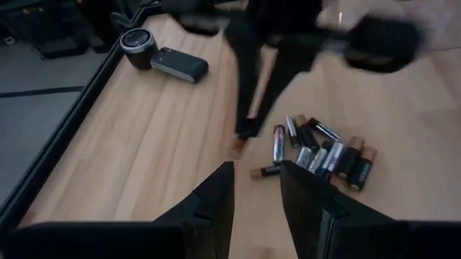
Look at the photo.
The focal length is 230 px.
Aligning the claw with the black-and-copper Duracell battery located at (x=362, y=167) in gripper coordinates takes 11.8cm to the right and 5.7cm down.
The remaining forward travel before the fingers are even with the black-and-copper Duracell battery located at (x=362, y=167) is 10.7cm.
